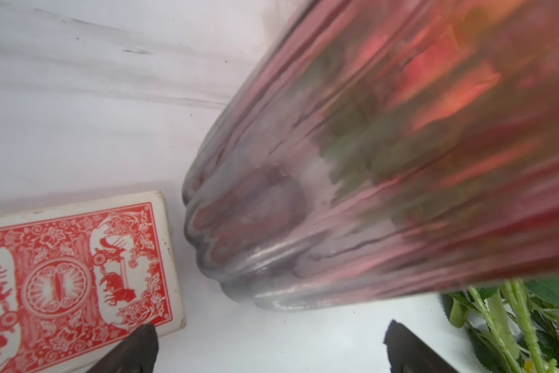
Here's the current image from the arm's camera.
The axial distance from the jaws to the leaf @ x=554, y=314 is 8.2 centimetres.
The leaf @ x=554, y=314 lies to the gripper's right.
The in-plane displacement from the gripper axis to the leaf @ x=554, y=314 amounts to 24.7 centimetres to the right and 8.7 centimetres down.
